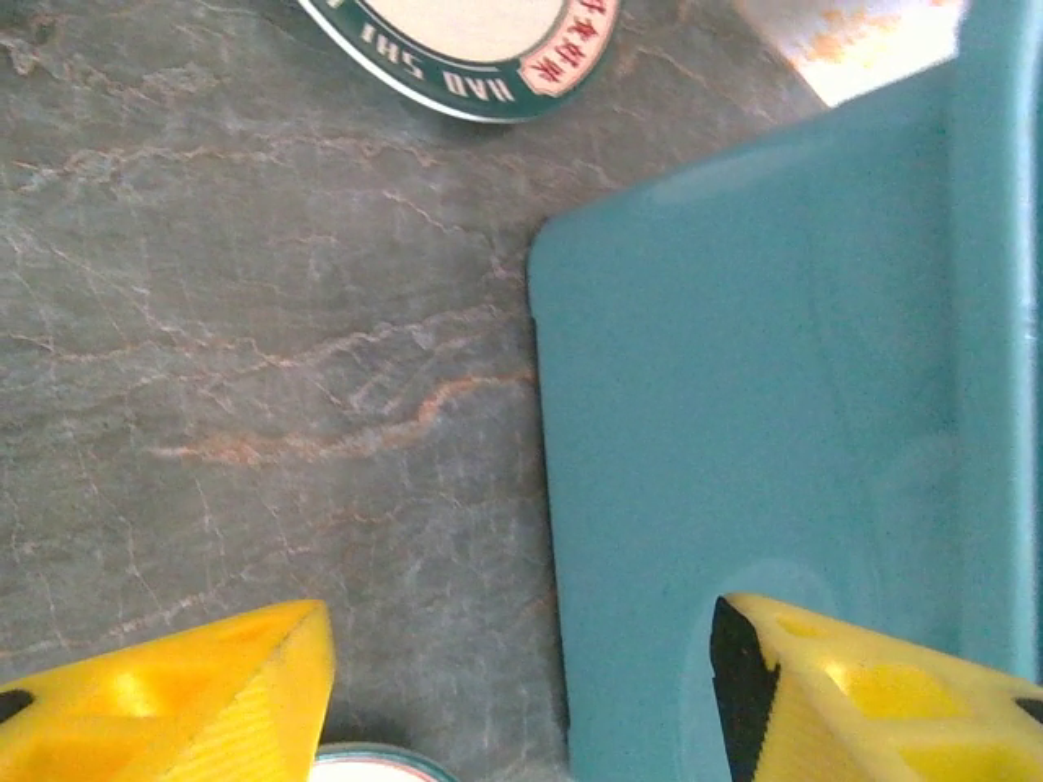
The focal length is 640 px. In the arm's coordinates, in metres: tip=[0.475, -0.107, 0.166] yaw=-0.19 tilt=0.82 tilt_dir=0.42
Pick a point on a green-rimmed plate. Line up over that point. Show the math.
Green-rimmed plate: pixel (473, 41)
Spot straight below the gripper: (225, 495)
Offset right in the picture ≈ 0.092 m
Offset up in the picture ≈ 0.172 m
Picture right, in the arm's axes = (cos(yaw), sin(yaw)) = (cos(-0.19), sin(-0.19)) = (0.982, -0.189)
Picture up, in the arm's axes = (-sin(yaw), cos(yaw)) = (0.189, 0.982)
Move = offset right · picture right + offset up · picture up = 0.092 · (0.982, -0.189) + 0.172 · (0.189, 0.982) = (0.123, 0.152) m
New position = tip + move = (0.475, -0.107) + (0.123, 0.152) = (0.598, 0.045) m
Distance to move = √(0.123² + 0.152²) = 0.196 m
Lined up before moving (within 0.02 m)? 0.196 ≥ 0.02, so no
